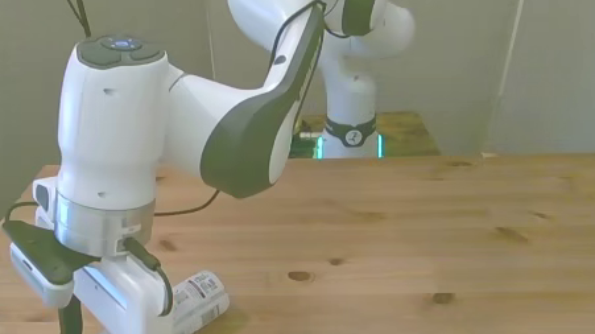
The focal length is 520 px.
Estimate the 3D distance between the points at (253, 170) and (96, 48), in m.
0.164
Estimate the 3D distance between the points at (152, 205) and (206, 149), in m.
0.071
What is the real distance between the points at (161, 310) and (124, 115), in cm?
17.0
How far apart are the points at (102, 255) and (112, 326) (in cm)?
6.6
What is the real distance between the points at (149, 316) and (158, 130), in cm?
15.8
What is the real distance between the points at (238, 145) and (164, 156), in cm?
8.3
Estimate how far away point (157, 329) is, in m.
0.453
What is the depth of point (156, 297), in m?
0.435
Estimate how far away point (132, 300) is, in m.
0.434
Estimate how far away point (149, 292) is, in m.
0.437
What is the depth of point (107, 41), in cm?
41.6
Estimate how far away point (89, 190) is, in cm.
42.6
